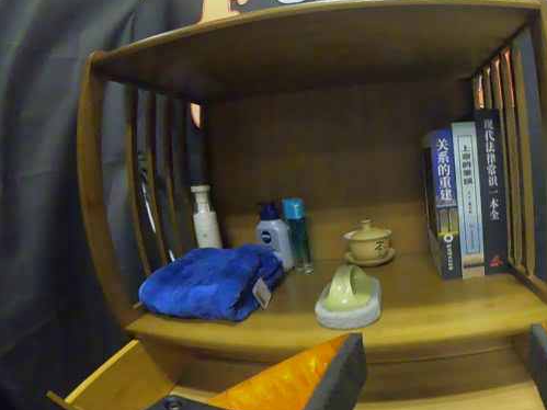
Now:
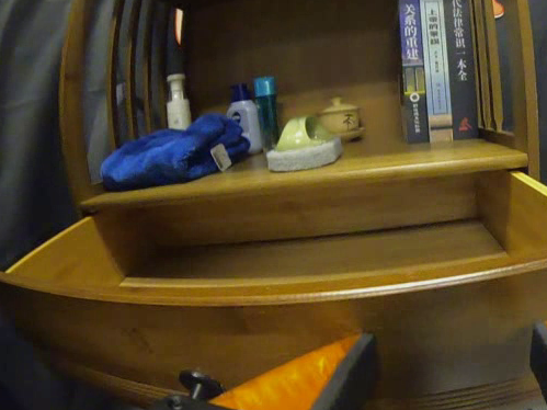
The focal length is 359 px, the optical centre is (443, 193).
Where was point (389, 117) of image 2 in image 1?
[418, 239]
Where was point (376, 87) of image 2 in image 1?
[404, 206]
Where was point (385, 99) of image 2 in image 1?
[413, 219]
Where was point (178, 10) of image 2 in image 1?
[194, 105]
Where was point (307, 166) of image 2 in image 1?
[356, 325]
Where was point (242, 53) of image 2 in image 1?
[265, 156]
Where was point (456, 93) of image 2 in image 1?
[488, 233]
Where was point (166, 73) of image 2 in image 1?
[189, 182]
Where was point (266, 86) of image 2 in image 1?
[296, 208]
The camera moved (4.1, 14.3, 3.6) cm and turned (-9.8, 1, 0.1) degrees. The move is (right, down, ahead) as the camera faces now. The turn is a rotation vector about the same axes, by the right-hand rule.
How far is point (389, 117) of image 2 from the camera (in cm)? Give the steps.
Match in image 1: (418, 239)
Lens distortion: too large to triangulate
Depth ≈ 70.7 cm
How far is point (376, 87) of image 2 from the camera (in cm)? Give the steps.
Match in image 1: (404, 206)
Lens distortion: too large to triangulate
Depth ≈ 68.6 cm
